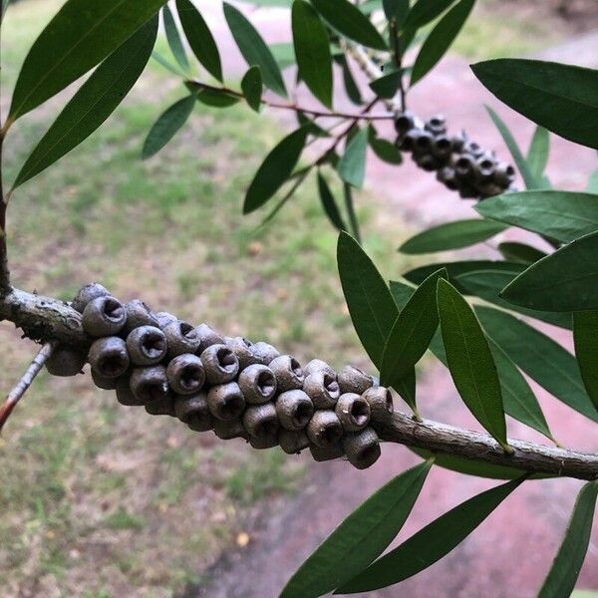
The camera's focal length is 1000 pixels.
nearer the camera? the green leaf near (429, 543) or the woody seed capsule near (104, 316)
woody seed capsule
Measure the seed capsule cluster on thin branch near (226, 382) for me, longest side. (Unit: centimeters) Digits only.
5.2
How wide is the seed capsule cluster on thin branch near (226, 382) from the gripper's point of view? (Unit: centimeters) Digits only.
1.6
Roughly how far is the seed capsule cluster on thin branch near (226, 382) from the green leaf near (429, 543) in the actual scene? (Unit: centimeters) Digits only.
5.1
